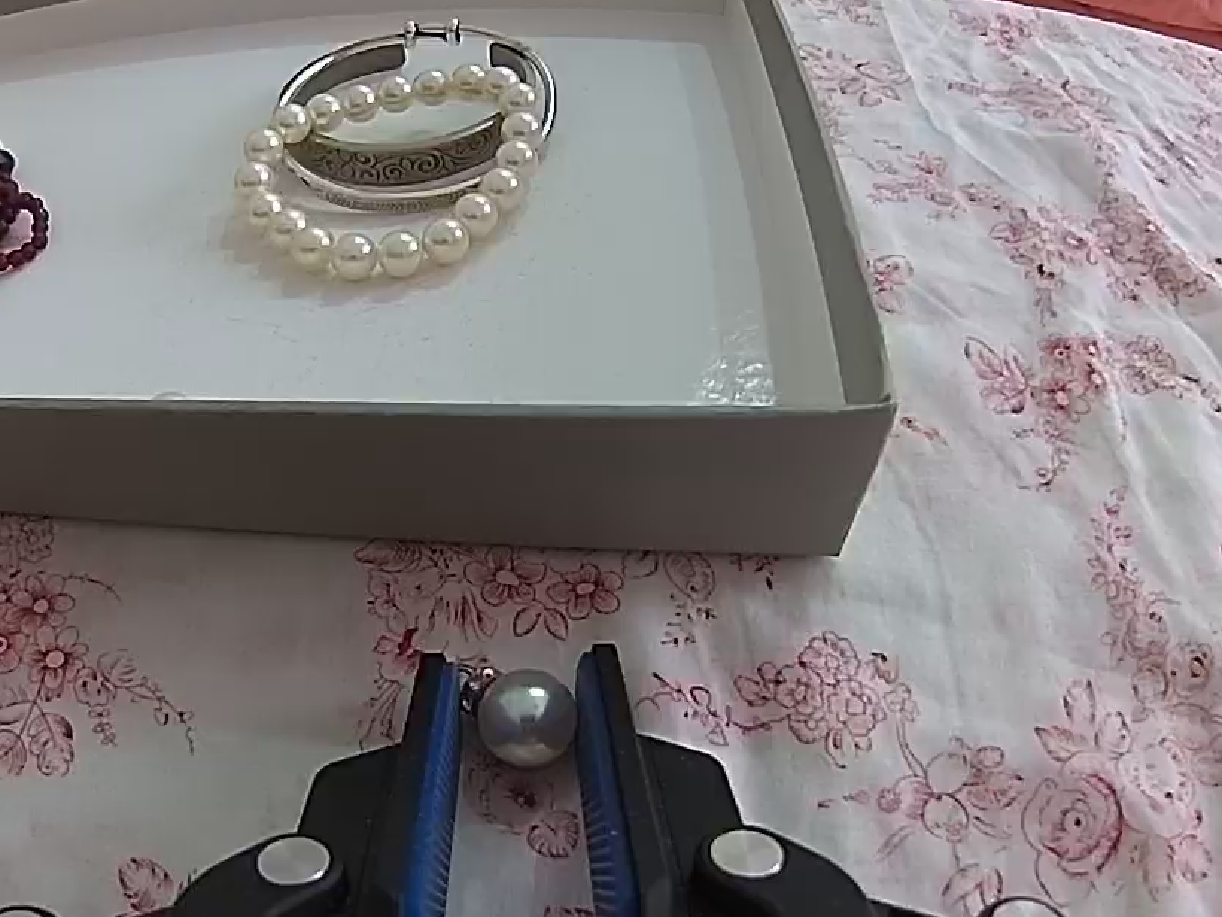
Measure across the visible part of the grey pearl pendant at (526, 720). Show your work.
True span ≈ 1.4 cm
Edge pixels: (526, 670), (526, 768)
Apparent span = 768 − 670 = 98 px
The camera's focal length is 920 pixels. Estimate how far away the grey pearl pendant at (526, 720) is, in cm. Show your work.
Distance from the camera = focal length × true span / apparent span = 920 × 1.4 / 98 = 13.1 cm
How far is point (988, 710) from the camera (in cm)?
12.3
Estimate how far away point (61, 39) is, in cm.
27.9
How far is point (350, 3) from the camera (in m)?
0.270
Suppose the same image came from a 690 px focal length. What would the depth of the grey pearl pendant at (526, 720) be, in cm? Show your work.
Distance from the camera = focal length × true span / apparent span = 690 × 1.4 / 98 = 9.9 cm
